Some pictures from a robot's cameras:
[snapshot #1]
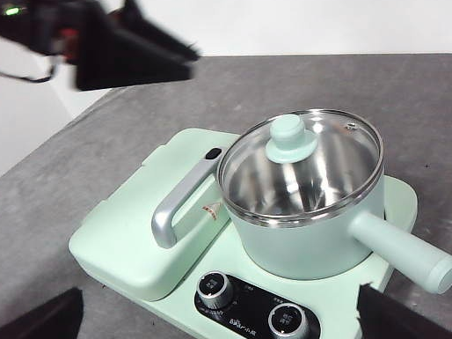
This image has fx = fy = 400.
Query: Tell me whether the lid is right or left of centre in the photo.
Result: Right.
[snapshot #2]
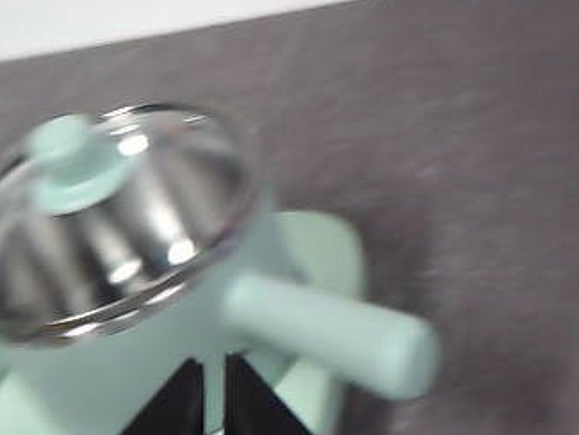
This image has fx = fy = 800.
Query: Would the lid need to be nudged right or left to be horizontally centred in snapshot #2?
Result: Right.
